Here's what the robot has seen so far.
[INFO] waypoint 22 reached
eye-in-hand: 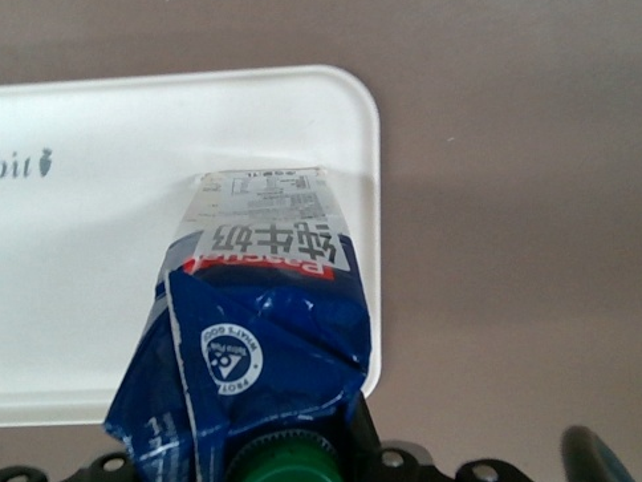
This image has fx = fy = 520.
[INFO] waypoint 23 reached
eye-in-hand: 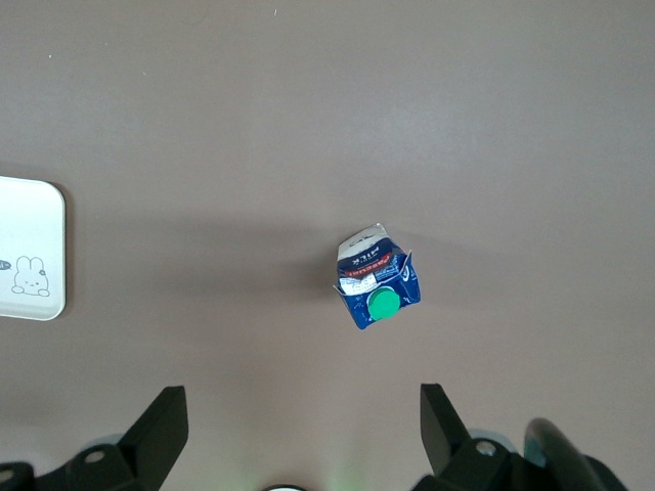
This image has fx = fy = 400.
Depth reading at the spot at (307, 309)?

618 mm

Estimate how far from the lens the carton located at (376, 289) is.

399 mm

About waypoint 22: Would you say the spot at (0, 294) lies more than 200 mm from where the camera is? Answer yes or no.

Yes

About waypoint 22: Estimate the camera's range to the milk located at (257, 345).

121 mm

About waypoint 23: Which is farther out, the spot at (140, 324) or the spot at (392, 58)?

The spot at (140, 324)

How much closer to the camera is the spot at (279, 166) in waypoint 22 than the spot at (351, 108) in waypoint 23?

263 mm

